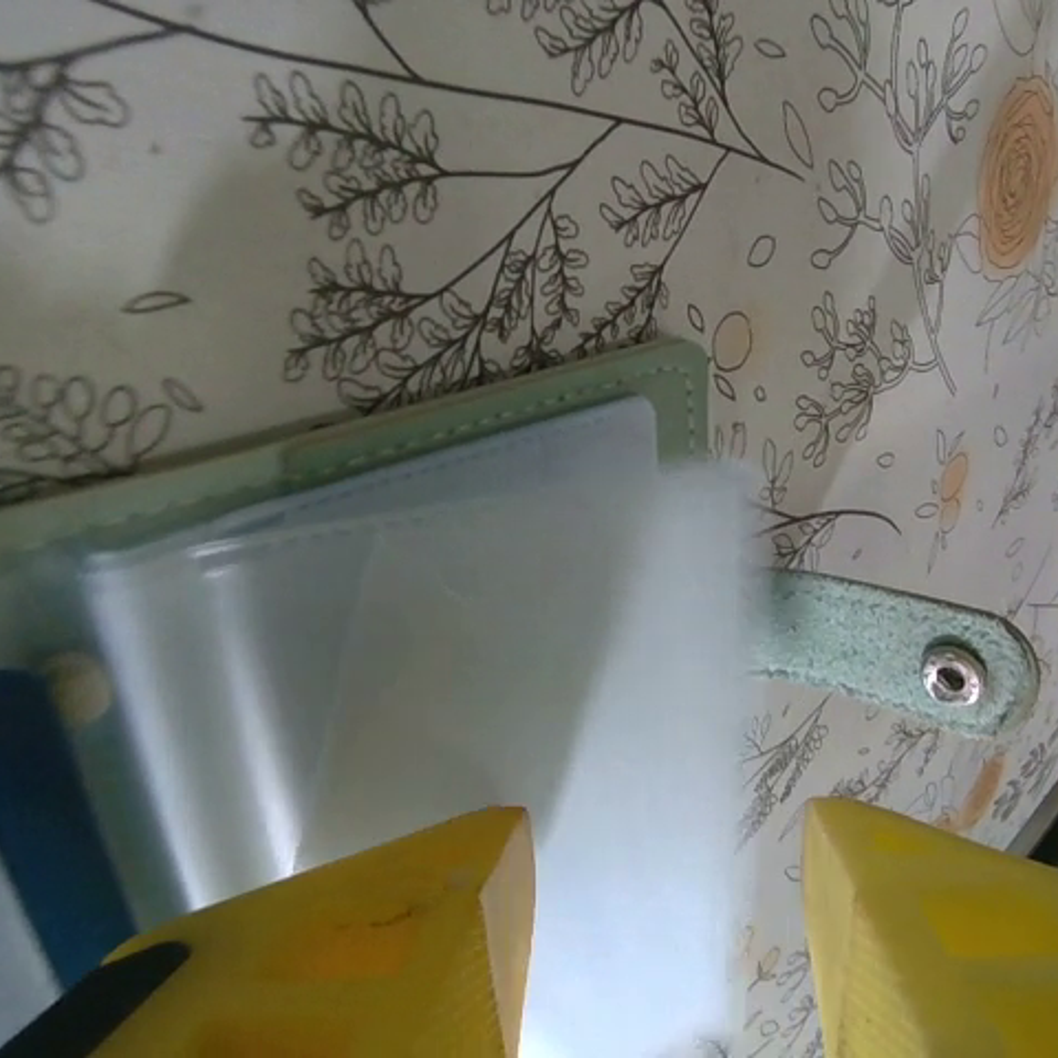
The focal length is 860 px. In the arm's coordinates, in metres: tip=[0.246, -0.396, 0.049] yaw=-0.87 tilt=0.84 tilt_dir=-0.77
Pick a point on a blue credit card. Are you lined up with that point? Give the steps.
Blue credit card: at (1, 728)
Going straight down, the gripper lands at: (512, 747)
Error right in the image ~ -0.048 m
Error up in the image ~ 0.028 m
Image right, in the arm's axes = (cos(yaw), sin(yaw)) = (cos(-0.87), sin(-0.87)) = (0.645, -0.764)
Image up, in the arm's axes = (-sin(yaw), cos(yaw)) = (0.764, 0.645)
Move = error right * image right + error up * image up = -0.048 * (0.645, -0.764) + 0.028 * (0.764, 0.645) = (-0.010, 0.055) m
Goal = tip + move = (0.246, -0.396) + (-0.010, 0.055) = (0.236, -0.341) m
Distance to move = sqrt((-0.010)**2 + 0.055**2) = 0.056 m
Lined up (within 0.02 m)? 0.056 >= 0.02, so no
